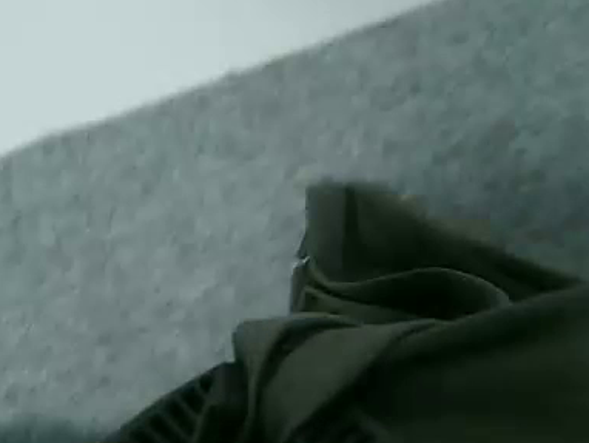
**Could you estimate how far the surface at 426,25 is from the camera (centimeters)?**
Looks like 38.2 centimeters.

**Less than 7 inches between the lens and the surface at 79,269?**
no

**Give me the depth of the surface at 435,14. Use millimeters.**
The surface at 435,14 sits about 383 millimeters away.

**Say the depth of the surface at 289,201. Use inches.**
The depth is 13.8 inches.

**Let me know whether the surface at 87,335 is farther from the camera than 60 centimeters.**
no

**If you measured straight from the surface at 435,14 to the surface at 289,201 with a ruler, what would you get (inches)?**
The distance is about 5.2 inches.

